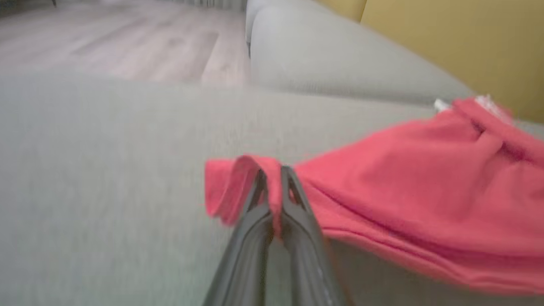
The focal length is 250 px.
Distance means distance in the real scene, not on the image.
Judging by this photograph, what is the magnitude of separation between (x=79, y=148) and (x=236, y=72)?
127.8cm

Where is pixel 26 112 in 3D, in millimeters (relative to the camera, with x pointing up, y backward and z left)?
(39, -226, 231)

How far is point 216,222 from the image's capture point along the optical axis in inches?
6.06

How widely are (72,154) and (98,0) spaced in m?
3.16

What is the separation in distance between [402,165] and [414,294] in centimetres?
8.0

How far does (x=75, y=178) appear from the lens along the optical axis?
6.56 inches

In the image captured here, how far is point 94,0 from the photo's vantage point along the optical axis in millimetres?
2440

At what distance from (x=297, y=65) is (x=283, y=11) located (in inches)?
27.34

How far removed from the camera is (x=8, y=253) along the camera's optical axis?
12.3cm

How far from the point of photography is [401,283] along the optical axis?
0.452ft

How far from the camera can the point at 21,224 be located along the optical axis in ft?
0.45

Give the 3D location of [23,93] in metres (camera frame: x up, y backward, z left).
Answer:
(0.065, -0.257, 0.267)

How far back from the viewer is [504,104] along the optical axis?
59.6 centimetres

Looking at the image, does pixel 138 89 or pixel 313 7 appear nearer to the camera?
pixel 138 89

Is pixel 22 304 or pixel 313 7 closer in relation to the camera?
pixel 22 304

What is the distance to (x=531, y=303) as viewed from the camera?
5.41 inches

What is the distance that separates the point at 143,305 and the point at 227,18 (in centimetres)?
294.4

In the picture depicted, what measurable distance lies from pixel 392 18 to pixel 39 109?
131.2 centimetres

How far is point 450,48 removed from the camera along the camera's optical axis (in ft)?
2.56

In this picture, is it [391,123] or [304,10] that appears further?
[304,10]

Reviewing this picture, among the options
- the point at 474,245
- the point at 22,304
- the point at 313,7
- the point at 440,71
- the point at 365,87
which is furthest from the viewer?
the point at 313,7

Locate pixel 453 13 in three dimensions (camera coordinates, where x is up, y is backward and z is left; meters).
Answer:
(0.459, -0.777, -0.596)

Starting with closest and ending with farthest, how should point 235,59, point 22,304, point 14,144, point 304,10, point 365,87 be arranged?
1. point 22,304
2. point 14,144
3. point 365,87
4. point 304,10
5. point 235,59
